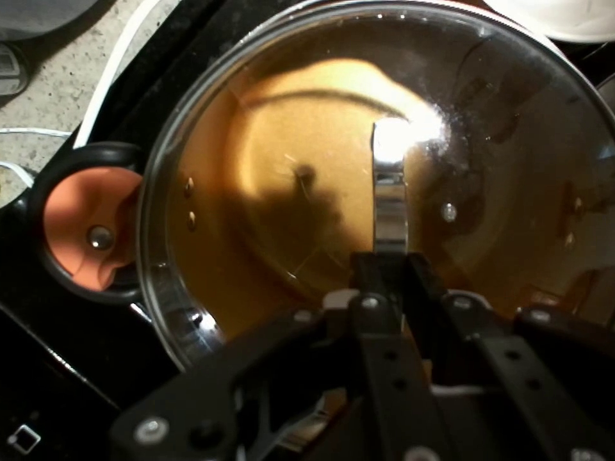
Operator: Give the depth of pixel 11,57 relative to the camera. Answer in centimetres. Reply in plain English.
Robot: Seen from the camera, pixel 11,57 lies at a depth of 40.5 centimetres.
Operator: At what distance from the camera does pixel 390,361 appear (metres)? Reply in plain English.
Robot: Along the camera's viewing axis, pixel 390,361 is 0.095 metres out.
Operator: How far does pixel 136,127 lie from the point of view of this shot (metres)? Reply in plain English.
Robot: The range from the camera to pixel 136,127 is 0.380 metres.
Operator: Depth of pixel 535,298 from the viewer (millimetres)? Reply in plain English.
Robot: From the lens, pixel 535,298 is about 224 millimetres away.
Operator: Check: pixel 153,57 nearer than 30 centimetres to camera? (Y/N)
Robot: N
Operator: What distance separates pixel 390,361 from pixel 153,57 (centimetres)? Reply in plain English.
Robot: A string stretched from pixel 390,361 to pixel 153,57 would measure 33.8 centimetres.
